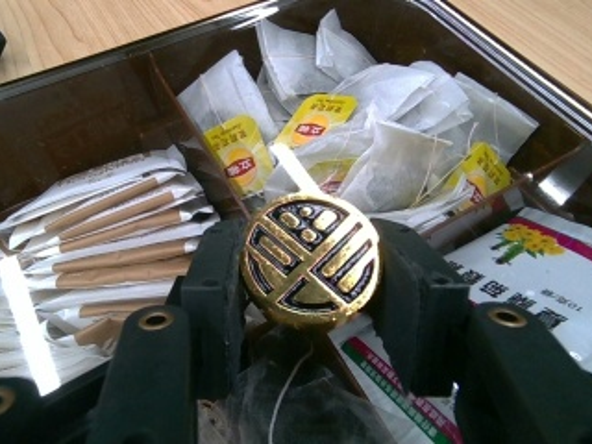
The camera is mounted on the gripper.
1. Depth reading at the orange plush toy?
No orange plush toy visible
2. At which pixel can you see the round gold-and-black knob, and how far away, in mm?
(309,259), 86 mm
